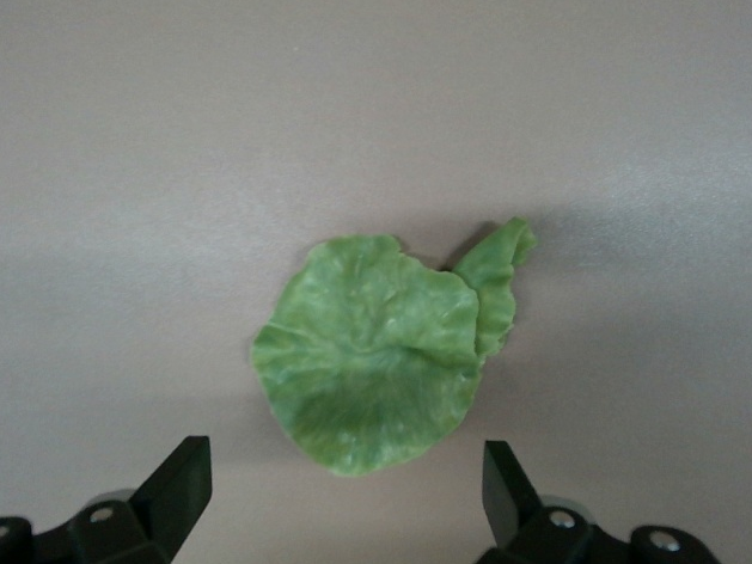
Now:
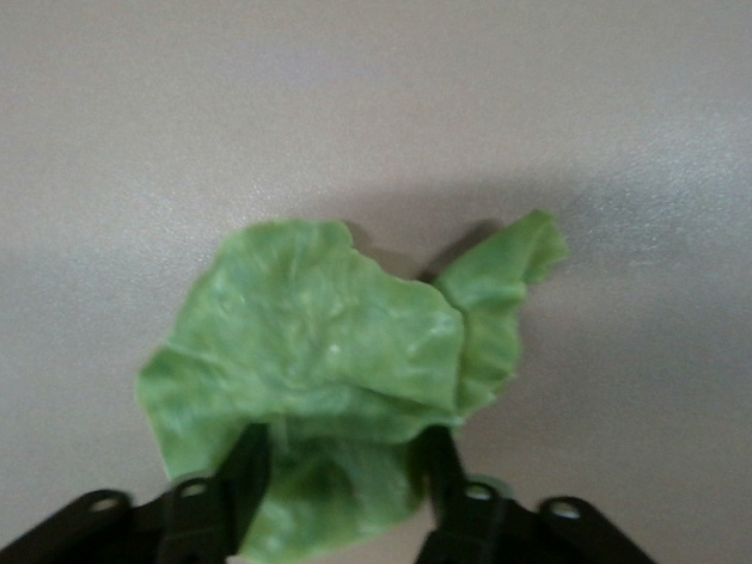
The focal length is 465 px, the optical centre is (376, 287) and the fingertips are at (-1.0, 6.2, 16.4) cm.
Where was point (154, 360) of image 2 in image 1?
[261, 333]
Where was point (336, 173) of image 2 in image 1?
[381, 193]
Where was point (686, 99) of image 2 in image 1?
[620, 155]
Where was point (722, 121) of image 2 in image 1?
[643, 171]
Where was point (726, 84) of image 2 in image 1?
[646, 146]
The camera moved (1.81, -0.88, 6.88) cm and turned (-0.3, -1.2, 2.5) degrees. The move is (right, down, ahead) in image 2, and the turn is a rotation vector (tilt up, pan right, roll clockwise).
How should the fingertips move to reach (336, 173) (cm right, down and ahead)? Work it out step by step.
Same point in image 1: (381, 193)
Lens distortion: small
Without the rotation = (381, 193) rotated by (0.3, 1.2, -2.5) degrees = (387, 190)
Shift in x = 387 - 336 = 51 px
Pixels from centre = 387 - 376 = 11 px
Depth = (focal length * move right - pixels from centre * move ahead) / shift = (465 * 1.81 - 11 * 6.88) / 51 = (841.65 - 75.68) / 51 = 765.97 / 51 = 15.0 cm
Right of the camera = (x - centre x) * depth / focal length = (336 - 376) * 15.0 / 465 = -1.3 cm
Down from the camera = (y - centre y) * depth / focal length = (173 - 287) * 15.0 / 465 = -3.7 cm
From the fingertips = (right, down, depth) - fingertips = (-1.3, -3.7, 15.0) - (-1.0, 6.2, 16.4) = (-0.3, -9.9, -1.4) cm
Between the fingers? no
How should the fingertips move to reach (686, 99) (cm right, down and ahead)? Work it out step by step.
Same point in image 1: (620, 155)
Lens distortion: small
Without the rotation = (620, 155) rotated by (0.3, 1.2, -2.5) degrees = (627, 140)
Shift in x = 627 - 686 = -59 px
Pixels from centre = 627 - 376 = 251 px
Depth = (focal length * move right - pixels from centre * move ahead) / shift = (465 * 1.81 - 251 * 6.88) / (-59) = (841.65 - 1726.88) / (-59) = -885.23 / (-59) = 15.0 cm
Right of the camera ~ 10.1 cm
Down from the camera ~ -6.2 cm
From the fingertips = (right, down, depth) - fingertips = (10.1, -6.2, 15.0) - (-1.0, 6.2, 16.4) = (11.1, -12.4, -1.4) cm
Between the fingers? no
